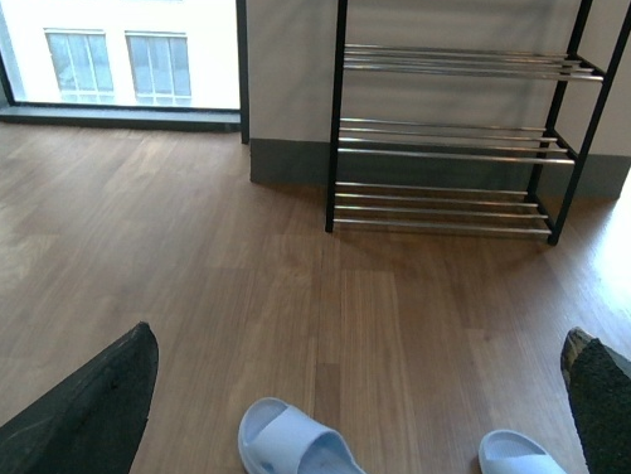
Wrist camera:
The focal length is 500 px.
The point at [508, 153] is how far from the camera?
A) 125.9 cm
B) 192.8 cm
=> A)
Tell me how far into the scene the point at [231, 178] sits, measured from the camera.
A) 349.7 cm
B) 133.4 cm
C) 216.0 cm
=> B)
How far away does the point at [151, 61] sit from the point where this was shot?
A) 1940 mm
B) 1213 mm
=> A)
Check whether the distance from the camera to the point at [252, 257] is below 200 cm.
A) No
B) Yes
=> B)
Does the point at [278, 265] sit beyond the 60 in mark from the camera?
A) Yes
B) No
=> B)
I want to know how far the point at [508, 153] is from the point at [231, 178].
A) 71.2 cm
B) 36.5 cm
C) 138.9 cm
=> A)
